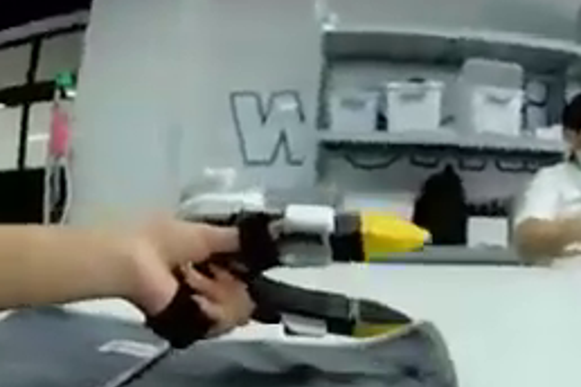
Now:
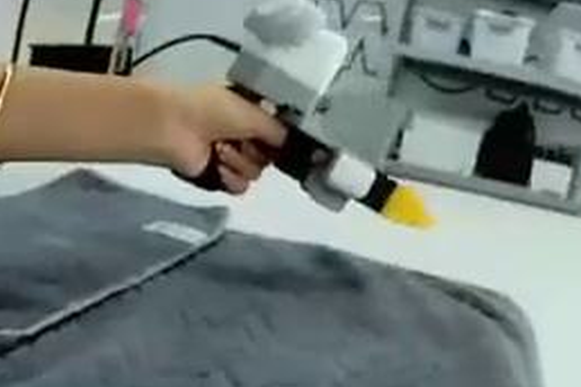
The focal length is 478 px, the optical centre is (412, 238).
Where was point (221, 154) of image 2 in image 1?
moved
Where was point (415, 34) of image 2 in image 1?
[332, 117]
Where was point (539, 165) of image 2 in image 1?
[473, 222]
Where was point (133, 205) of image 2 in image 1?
[88, 328]
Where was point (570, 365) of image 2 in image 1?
out of view
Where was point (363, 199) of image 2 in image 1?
moved
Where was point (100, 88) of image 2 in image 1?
[45, 227]
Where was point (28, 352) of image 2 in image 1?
out of view
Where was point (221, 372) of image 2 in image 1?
out of view
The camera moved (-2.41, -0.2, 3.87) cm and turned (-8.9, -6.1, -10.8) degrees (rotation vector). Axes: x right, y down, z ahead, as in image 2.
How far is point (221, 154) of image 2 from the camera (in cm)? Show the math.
In image 1: it moved, so can't triangulate
Depth by eye ≈ 30.7 cm
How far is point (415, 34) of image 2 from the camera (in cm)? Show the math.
In image 1: (332, 117)
Lens distortion: too large to triangulate
Depth by eye ≈ 251.5 cm
